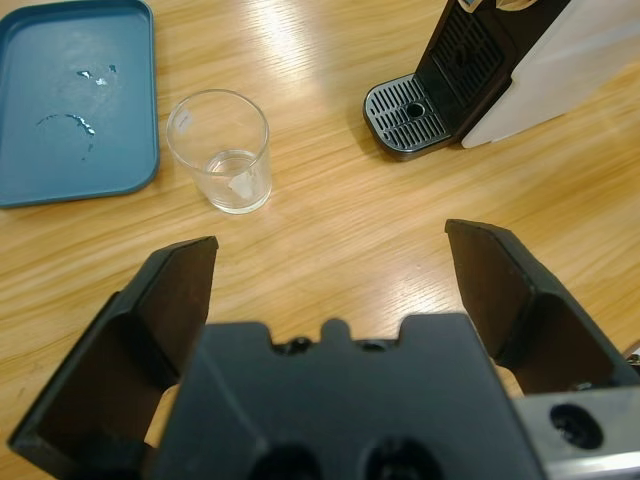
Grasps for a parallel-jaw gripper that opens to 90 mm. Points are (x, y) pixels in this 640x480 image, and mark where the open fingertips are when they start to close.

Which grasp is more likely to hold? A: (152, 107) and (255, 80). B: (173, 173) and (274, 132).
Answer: B

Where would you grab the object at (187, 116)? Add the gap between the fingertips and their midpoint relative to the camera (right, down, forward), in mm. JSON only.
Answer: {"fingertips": [[165, 156], [274, 128]], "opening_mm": 90, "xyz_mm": [-85, -96, 242]}

